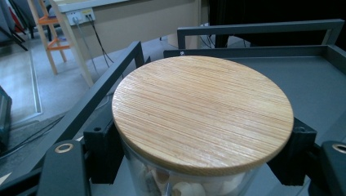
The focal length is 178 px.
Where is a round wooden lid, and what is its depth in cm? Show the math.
Location: (202, 112)
Edges: (113, 116), (293, 116)
Span in pixels = 293 − 113 = 180 px
Actual span ≈ 6.7 cm
Distance from the camera = focal length × actual span / span in pixels = 178 × 6.7 / 180 = 6.6 cm
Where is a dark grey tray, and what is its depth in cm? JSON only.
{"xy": [310, 81], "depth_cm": 22.2}
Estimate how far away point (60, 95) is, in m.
1.681
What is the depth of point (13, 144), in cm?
123.4
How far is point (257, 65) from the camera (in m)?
0.268
